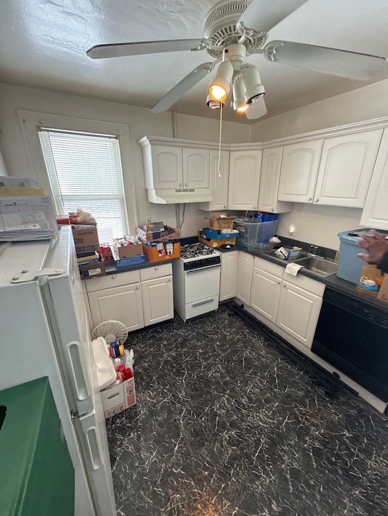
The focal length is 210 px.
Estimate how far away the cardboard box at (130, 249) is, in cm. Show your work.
Endpoints: (112, 250), (142, 245)
Real span ≈ 32.2 cm
Apparent span = √((142 - 112)² + (250 - 245)²) = 30 px
Depth = focal length · real span / apparent span = 210 · 32.2 / 30 = 225.4 cm
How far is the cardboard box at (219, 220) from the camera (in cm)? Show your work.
Endpoints: (208, 219), (234, 219)
Real span ≈ 34.9 cm
Apparent span = 234 - 208 = 26 px
Depth = focal length · real span / apparent span = 210 · 34.9 / 26 = 281.9 cm
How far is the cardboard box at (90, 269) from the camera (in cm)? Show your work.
Endpoints: (79, 271), (105, 266)
Real span ≈ 24.6 cm
Apparent span = √((105 - 79)² + (271 - 266)²) = 26 px
Depth = focal length · real span / apparent span = 210 · 24.6 / 26 = 198.7 cm
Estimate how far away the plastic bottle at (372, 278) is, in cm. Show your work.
Endpoints: (375, 265), (366, 294)
Real span ≈ 23.0 cm
Apparent span = √((375 - 366)² + (294 - 265)²) = 30 px
Depth = focal length · real span / apparent span = 210 · 23.0 / 30 = 161.0 cm
